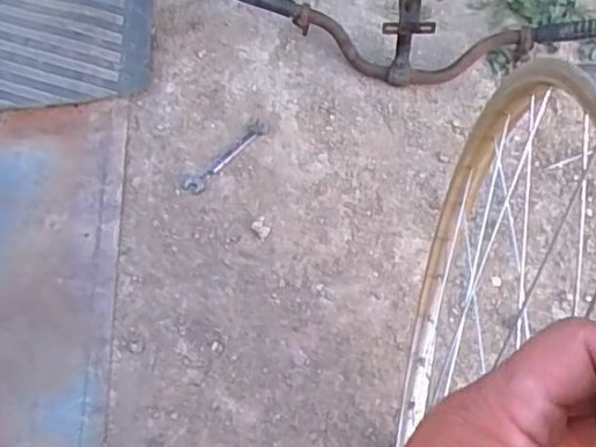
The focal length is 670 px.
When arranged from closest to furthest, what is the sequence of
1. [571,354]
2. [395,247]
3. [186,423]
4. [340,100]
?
[571,354]
[186,423]
[395,247]
[340,100]

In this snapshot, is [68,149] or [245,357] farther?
[68,149]

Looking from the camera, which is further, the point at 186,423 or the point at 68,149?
the point at 68,149

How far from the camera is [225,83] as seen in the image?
0.99 meters

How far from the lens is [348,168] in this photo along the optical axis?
931mm

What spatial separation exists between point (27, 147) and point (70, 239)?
16.8 centimetres

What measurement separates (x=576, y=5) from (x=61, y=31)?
79.8 centimetres

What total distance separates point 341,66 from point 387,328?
0.41 m

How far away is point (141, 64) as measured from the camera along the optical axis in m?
0.99

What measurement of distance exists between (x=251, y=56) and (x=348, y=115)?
0.591 ft

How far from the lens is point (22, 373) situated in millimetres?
788

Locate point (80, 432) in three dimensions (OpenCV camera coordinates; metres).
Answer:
(-0.246, 0.236, 0.750)

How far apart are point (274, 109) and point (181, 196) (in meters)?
0.19

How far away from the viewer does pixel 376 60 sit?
1.02 metres

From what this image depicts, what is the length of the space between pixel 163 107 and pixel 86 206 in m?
0.19

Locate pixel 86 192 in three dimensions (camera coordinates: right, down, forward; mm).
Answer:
(-285, -41, 893)

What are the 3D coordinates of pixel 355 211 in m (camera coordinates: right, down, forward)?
(0.077, -0.016, 0.899)

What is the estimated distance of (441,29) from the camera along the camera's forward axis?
105.3 centimetres

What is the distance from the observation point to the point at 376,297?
842 mm

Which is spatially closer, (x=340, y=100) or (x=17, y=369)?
(x=17, y=369)

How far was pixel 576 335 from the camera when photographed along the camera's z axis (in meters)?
0.22

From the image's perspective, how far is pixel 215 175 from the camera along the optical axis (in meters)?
0.92

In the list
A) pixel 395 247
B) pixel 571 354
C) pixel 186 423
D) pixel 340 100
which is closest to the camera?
pixel 571 354
